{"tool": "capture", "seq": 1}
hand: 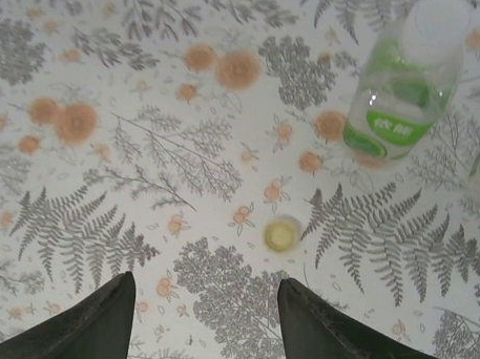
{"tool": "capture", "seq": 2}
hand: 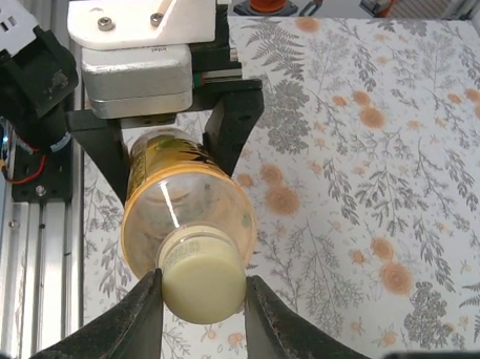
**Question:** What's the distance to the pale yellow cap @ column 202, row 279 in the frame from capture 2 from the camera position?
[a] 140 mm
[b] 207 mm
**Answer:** a

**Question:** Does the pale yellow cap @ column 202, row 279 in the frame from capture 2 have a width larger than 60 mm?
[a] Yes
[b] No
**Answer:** b

